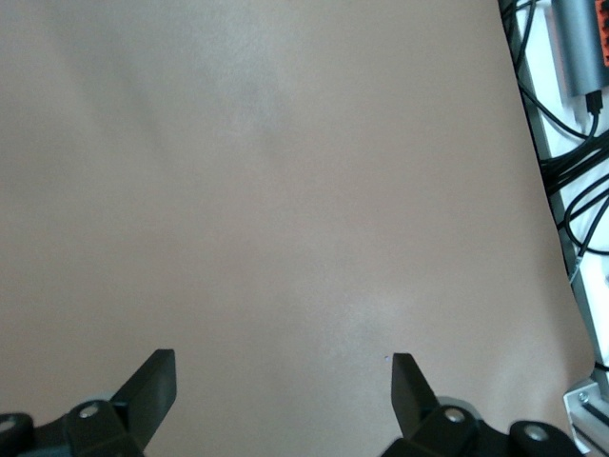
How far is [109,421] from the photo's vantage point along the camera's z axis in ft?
0.325

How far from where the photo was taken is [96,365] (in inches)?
14.22

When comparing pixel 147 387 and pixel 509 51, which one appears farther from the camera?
pixel 509 51

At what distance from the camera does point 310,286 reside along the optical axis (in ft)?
1.201

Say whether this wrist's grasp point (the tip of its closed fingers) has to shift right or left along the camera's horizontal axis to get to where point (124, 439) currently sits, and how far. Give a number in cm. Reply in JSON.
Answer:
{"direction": "left", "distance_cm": 3.3}

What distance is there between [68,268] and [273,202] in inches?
7.97

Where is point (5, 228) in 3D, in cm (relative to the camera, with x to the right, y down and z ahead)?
(-27.6, -0.3, 33.4)

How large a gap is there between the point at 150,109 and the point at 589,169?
0.431 meters

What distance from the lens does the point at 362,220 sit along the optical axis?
14.17 inches

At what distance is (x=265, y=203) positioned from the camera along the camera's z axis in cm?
35.0

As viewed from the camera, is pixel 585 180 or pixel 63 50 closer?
pixel 63 50

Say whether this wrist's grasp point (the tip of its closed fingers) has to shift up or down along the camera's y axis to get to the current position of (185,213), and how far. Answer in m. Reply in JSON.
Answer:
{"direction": "up", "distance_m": 0.080}

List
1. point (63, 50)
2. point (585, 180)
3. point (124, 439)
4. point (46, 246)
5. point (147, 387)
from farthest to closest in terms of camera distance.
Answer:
point (585, 180), point (46, 246), point (63, 50), point (147, 387), point (124, 439)

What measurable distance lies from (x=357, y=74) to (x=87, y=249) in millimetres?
300

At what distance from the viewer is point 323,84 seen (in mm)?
337

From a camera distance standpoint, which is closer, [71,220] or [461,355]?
[71,220]

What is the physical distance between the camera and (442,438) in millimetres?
94

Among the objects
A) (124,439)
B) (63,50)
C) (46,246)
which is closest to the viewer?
(124,439)

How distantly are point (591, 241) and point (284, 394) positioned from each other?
360 mm

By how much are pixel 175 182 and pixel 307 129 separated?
5.19 inches

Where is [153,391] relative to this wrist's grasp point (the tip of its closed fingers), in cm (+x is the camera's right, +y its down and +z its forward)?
(-4.4, -0.6, -3.5)

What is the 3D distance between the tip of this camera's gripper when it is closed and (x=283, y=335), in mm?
212

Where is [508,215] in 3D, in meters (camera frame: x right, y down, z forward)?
(0.203, -0.017, 0.370)

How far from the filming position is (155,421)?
0.433 feet

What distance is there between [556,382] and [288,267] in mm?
325

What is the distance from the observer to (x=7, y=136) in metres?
0.323

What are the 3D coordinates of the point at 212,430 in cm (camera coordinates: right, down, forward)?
(-9.9, 20.7, 38.2)
